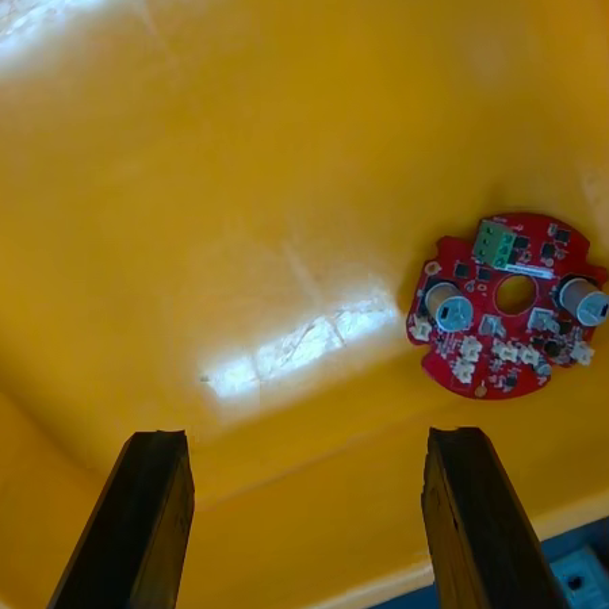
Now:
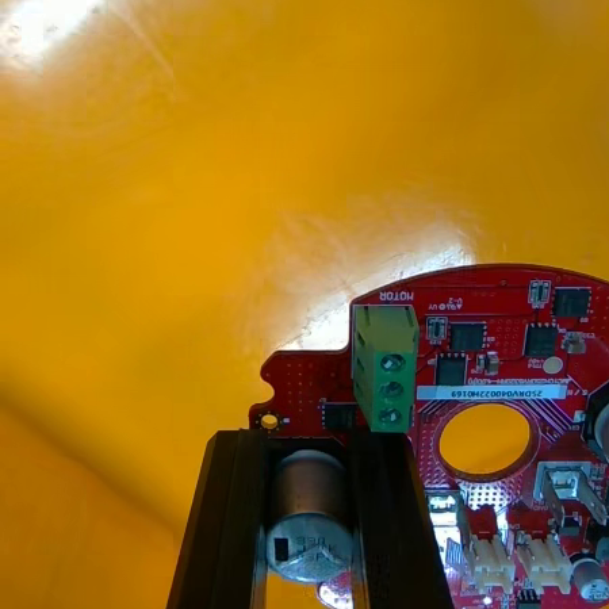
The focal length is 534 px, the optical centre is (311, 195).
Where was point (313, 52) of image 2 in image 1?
[287, 59]
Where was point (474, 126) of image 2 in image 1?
[404, 132]
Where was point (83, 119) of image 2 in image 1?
[93, 90]
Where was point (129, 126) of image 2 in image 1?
[131, 100]
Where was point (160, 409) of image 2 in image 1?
[115, 361]
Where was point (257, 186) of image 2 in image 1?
[230, 162]
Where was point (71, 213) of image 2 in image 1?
[67, 169]
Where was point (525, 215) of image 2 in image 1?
[438, 208]
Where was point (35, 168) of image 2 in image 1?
[44, 127]
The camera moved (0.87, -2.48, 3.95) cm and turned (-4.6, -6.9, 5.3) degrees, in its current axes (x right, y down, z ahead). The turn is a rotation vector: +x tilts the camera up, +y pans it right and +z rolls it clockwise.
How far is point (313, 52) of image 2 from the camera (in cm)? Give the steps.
Match in image 1: (287, 59)
Lens distortion: small
With the camera's turn undone = (287, 59) rotated by (4.6, 6.9, -5.3) degrees = (337, 12)
Disparity in y = 12 - 52 = -40 px
Pixels from centre = 12 - 195 = -183 px
Depth = (focal length · move down - pixels from centre · move ahead) / disparity = (534 · (-2.48) - (-183) · 3.95) / (-40) = (-1324.32 - (-722.85)) / (-40) = -601.47 / (-40) = 15.0 cm
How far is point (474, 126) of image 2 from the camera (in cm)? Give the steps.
Match in image 1: (404, 132)
Lens distortion: small
With the camera's turn undone = (404, 132) rotated by (4.6, 6.9, -5.3) degrees = (465, 74)
Disparity in y = 74 - 126 = -52 px
Pixels from centre = 74 - 195 = -121 px
Depth = (focal length · move down - pixels from centre · move ahead) / disparity = (534 · (-2.48) - (-121) · 3.95) / (-52) = (-1324.32 - (-477.95)) / (-52) = -846.37 / (-52) = 16.3 cm
